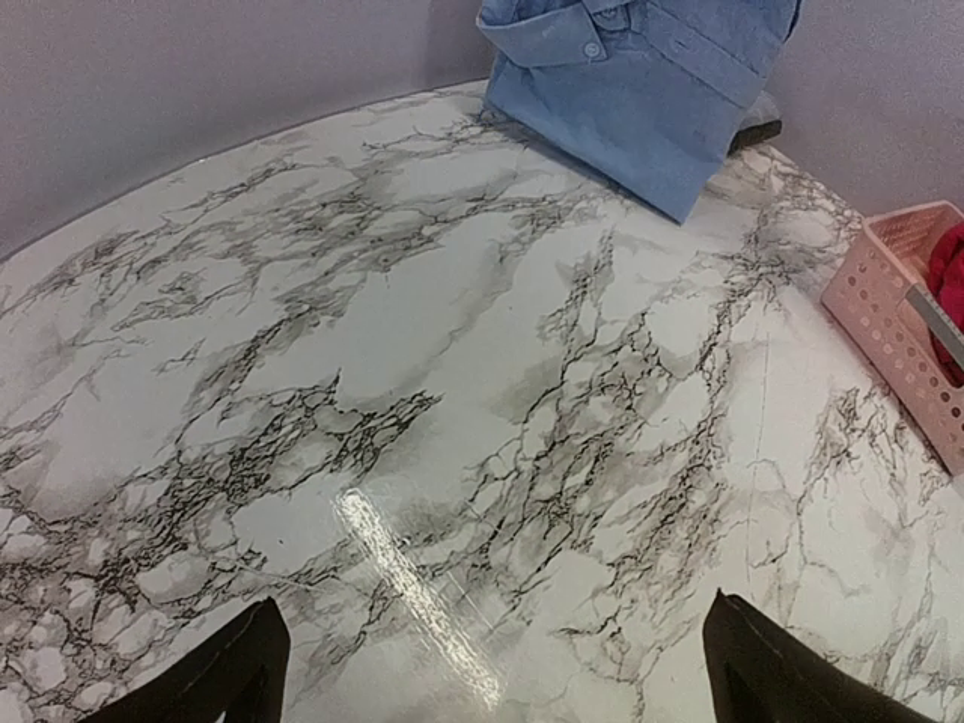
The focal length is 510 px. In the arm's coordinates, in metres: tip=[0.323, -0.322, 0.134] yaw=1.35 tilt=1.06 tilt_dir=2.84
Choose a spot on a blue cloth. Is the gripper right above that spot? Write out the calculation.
Blue cloth: pixel (640, 86)
Where the gripper would land: (457, 663)
Error right in the image ≈ 0.123 m
Error up in the image ≈ 0.370 m
Image right, in the arm's axes = (cos(yaw), sin(yaw)) = (cos(1.35), sin(1.35)) = (0.219, 0.976)
Image up, in the arm's axes = (-sin(yaw), cos(yaw)) = (-0.976, 0.219)
Move = error right × image right + error up × image up = 0.123 × (0.219, 0.976) + 0.370 × (-0.976, 0.219) = (-0.334, 0.201) m
Goal = tip + move = (0.323, -0.322) + (-0.334, 0.201) = (-0.011, -0.121) m
Length of the move = √((-0.334)² + 0.201²) = 0.390 m
Lined up (within 0.02 m)? 0.390 ≥ 0.02, so no
